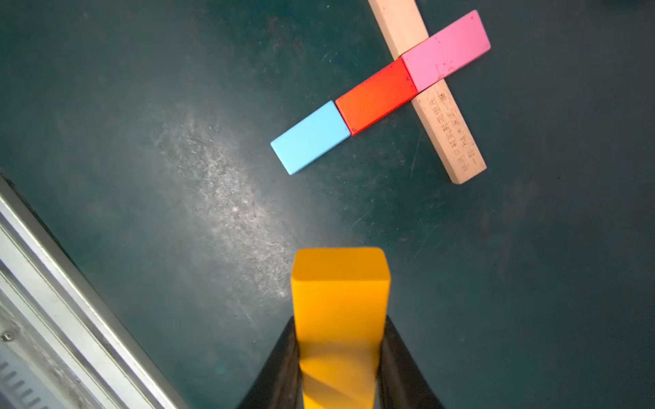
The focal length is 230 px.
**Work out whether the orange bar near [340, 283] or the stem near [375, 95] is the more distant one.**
The stem.

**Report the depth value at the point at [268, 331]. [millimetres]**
222 mm.

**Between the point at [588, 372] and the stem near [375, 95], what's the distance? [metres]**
0.332 m.

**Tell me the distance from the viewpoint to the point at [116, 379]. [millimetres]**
227 mm.

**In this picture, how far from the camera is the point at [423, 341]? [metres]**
0.225 m.

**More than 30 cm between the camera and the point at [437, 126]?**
No.

